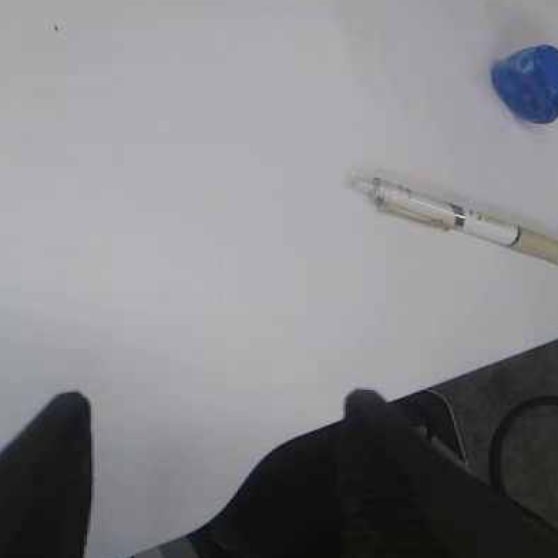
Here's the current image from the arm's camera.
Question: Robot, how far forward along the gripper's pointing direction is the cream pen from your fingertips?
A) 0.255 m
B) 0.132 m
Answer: A) 0.255 m

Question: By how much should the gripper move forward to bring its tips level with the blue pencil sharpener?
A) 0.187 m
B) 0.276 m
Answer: B) 0.276 m

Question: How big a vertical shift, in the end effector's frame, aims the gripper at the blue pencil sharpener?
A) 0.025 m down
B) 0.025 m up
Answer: B) 0.025 m up

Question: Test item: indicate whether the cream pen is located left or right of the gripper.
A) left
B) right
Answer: B) right

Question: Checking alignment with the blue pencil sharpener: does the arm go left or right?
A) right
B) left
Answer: A) right

